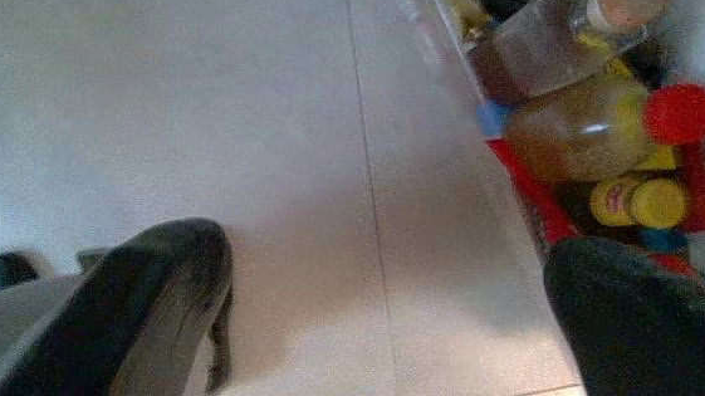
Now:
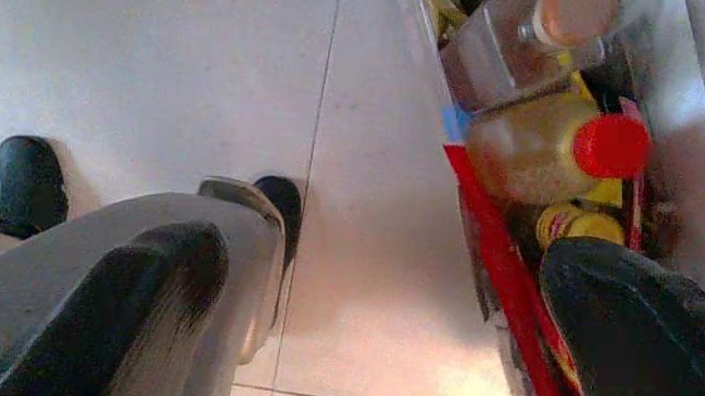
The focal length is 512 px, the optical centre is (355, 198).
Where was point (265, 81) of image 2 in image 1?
[308, 127]
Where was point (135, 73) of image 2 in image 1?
[184, 159]
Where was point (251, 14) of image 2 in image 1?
[277, 70]
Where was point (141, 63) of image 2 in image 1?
[187, 147]
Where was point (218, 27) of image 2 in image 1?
[249, 91]
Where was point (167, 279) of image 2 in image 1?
on the gripper
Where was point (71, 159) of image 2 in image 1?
hidden
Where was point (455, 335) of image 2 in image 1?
hidden
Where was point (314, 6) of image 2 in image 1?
[333, 46]
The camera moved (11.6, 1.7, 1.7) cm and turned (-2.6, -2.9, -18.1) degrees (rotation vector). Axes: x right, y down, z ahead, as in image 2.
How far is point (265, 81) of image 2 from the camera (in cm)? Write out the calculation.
Match in image 1: (308, 127)
Lens distortion: small
Corrected for the turn = (308, 127) rotated by (2.6, 2.9, 18.1) degrees = (361, 97)
Disparity in x = 361 − 265 = 96 px
Pixels from centre = 361 − 355 = 6 px
Depth = (focal length × move right − pixels from centre × move ahead) ÷ disparity = (512 × 11.6 − 6 × 1.7) ÷ 96 = (5939.2 − 10.2) ÷ 96 = 5929 ÷ 96 = 61.8 cm
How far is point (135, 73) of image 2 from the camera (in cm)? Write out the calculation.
Match in image 1: (184, 159)
Lens distortion: small
Corrected for the turn = (184, 159) rotated by (2.6, 2.9, 18.1) degrees = (235, 90)
Disparity in x = 235 − 135 = 100 px
Pixels from centre = 235 − 355 = -120 px
Depth = (focal length × move right − pixels from centre × move ahead) ÷ disparity = (512 × 11.6 − (-120) × 1.7) ÷ 100 = (5939.2 − (-204)) ÷ 100 = 6143.2 ÷ 100 = 61.4 cm
